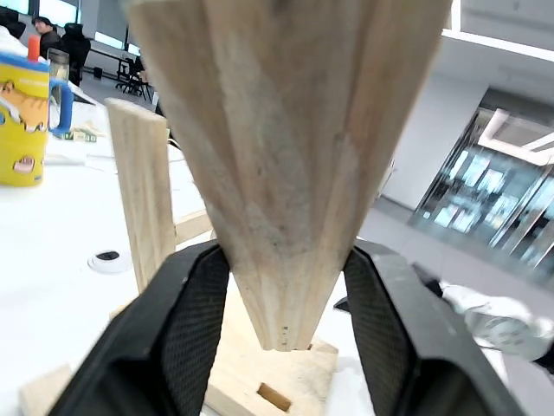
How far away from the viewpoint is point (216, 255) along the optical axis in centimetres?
8.2

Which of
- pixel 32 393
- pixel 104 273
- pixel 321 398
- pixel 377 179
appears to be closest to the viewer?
pixel 377 179

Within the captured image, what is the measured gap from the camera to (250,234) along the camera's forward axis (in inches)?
2.85

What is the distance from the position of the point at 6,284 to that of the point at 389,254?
40.4 centimetres

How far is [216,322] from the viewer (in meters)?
0.083

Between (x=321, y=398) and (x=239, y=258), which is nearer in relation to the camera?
(x=239, y=258)

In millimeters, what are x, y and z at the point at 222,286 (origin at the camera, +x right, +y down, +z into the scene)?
(-20, 20, 88)

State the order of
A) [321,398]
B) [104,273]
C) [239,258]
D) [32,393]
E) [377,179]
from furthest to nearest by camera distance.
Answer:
[104,273], [321,398], [32,393], [239,258], [377,179]

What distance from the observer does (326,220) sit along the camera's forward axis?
67 mm

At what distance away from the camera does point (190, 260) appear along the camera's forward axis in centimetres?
7.4

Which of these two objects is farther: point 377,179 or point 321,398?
point 321,398

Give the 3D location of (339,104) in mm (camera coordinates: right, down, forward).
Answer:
(10, -22, 47)

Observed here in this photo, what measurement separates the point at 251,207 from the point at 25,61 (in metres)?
0.575

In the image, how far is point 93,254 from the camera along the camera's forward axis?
1.238ft

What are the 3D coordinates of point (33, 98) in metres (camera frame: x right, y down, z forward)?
(-0.407, -0.209, 0.422)

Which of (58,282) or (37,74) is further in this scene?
(37,74)

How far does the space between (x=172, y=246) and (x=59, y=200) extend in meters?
0.413

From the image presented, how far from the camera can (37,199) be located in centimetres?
45.2

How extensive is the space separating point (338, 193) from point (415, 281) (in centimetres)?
2.9

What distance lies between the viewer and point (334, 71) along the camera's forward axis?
43 millimetres

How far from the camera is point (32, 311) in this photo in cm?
27.2

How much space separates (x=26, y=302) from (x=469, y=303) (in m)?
0.525
